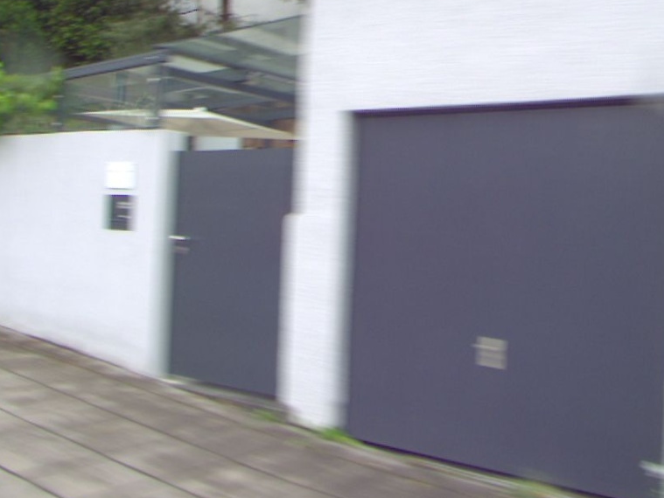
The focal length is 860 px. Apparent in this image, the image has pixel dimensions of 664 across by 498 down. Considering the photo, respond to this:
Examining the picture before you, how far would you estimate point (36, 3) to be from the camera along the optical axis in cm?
1276

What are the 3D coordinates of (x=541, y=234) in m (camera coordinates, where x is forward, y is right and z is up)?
(4.70, 1.17, 0.08)

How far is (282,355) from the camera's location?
19.8 ft

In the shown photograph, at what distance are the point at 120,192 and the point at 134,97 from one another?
1434 millimetres

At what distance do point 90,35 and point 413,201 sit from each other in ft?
26.9

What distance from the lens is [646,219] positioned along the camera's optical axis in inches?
167

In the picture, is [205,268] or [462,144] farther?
[205,268]

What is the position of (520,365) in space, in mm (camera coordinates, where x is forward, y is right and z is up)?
(4730, 1060, -625)

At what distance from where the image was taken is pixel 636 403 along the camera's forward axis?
4.29 meters

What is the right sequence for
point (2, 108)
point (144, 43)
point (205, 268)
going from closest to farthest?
point (205, 268) → point (2, 108) → point (144, 43)

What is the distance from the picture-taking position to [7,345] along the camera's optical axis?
25.3 feet

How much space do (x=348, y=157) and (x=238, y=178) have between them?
42.8 inches

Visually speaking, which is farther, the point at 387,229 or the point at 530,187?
the point at 387,229

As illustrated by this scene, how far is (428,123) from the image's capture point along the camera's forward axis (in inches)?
206

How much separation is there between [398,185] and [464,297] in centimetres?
82

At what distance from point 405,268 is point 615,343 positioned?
1446 millimetres

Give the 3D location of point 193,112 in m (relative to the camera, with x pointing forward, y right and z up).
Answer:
(8.81, -1.33, 1.30)

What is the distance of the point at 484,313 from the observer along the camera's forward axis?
4930mm

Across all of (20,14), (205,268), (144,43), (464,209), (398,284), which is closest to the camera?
(464,209)

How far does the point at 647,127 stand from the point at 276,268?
9.15ft

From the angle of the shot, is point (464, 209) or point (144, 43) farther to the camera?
point (144, 43)

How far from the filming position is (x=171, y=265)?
22.6 feet

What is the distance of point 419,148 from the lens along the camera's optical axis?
5281 millimetres
